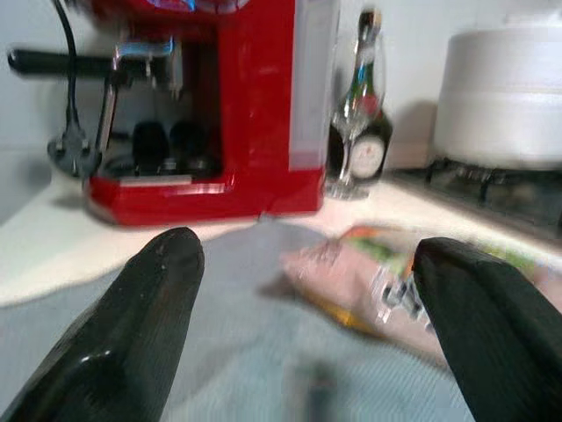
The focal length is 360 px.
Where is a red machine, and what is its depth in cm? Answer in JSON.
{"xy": [250, 61], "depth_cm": 33.8}
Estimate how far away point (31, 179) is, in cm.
49.8
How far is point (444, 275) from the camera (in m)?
0.086
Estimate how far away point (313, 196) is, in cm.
40.9
